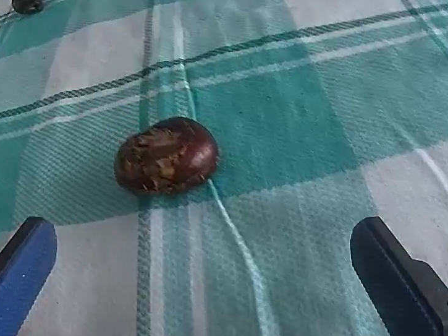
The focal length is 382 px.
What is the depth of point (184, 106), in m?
0.21
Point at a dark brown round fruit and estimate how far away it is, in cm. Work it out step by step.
Pixel: (167, 156)
Edge pixels: (117, 182), (213, 137)
Size in the image = √((213 − 117)² + (182 − 137)²) = 106 px
Actual size ≈ 4.6 cm
Distance = focal length × actual size ÷ size in the image = 382 × 4.6 ÷ 106 = 16.6 cm
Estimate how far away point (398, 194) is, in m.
0.14
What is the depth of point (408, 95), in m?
0.17
